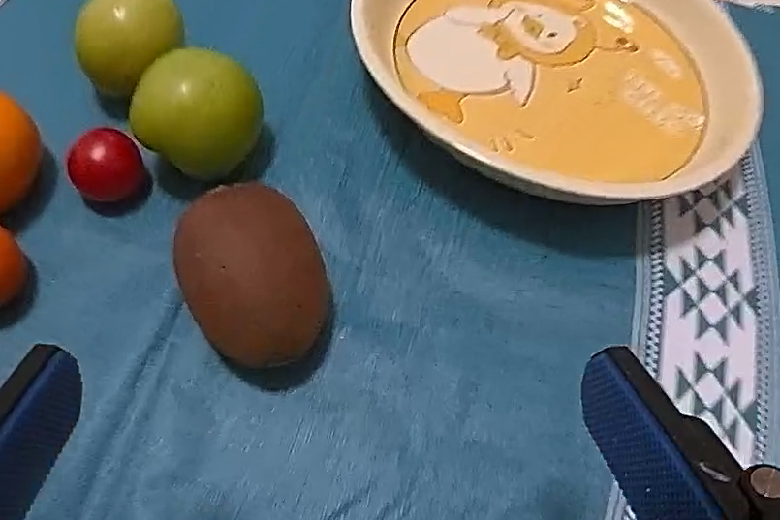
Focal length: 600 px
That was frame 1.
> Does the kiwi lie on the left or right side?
left
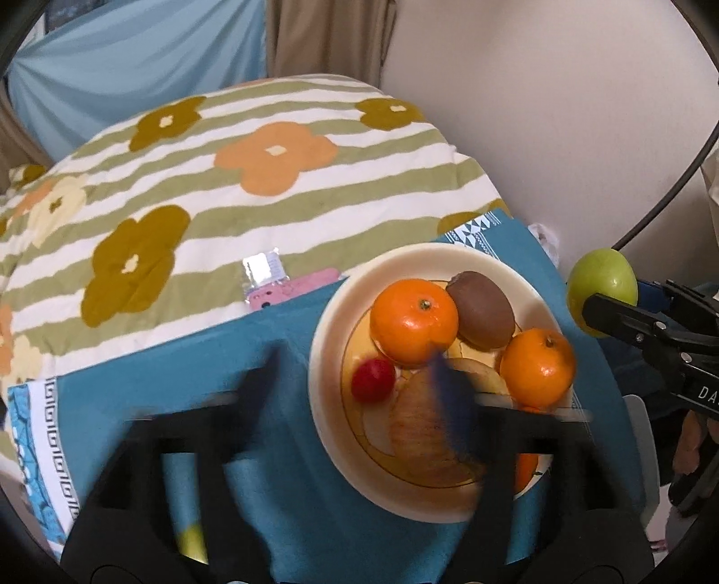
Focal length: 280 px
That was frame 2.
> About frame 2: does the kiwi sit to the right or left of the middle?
right
